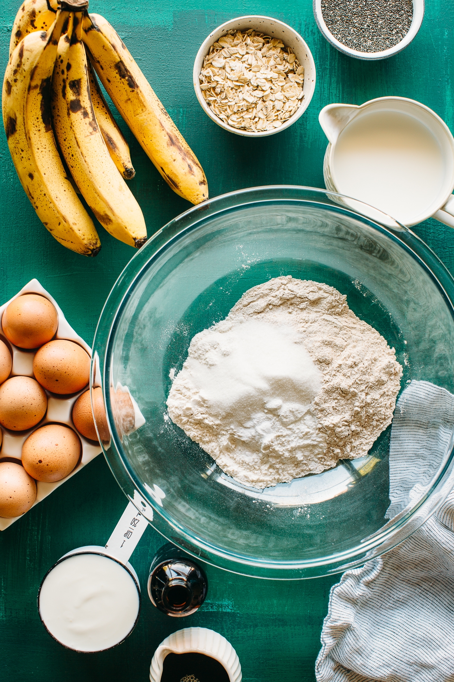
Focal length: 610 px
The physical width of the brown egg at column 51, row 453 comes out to 5 centimeters.
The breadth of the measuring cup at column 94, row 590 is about 8 centimeters.
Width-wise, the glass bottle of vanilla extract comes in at 4 centimeters.
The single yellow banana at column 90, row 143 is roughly 3 centimeters across.
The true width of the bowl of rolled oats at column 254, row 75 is 9 centimeters.
